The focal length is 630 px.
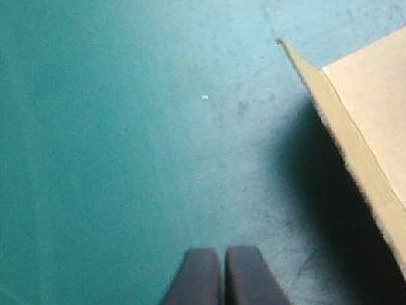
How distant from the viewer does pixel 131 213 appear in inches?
13.43

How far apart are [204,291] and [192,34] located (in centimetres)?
28.2

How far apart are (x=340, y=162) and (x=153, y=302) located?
0.411ft

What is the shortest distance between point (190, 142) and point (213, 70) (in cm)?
4.5

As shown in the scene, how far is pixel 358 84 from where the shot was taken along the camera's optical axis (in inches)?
13.85

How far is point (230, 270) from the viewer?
4.12 inches

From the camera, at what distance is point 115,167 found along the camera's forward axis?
1.141 ft

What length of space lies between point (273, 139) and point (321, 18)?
7.9cm

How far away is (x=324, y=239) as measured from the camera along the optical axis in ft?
1.094

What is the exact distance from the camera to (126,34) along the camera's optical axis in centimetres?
36.7

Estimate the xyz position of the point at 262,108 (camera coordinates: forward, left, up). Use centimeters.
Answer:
(35.2, -3.3, 2.5)

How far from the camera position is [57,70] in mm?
363

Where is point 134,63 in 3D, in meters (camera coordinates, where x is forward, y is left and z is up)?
(0.362, 0.040, 0.051)

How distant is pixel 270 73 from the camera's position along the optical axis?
357mm

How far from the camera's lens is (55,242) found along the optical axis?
1.112ft

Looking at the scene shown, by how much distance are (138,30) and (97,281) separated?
0.475 feet

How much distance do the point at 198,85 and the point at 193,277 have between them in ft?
0.857

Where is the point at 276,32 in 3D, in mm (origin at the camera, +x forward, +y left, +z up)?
(363, -43, 70)
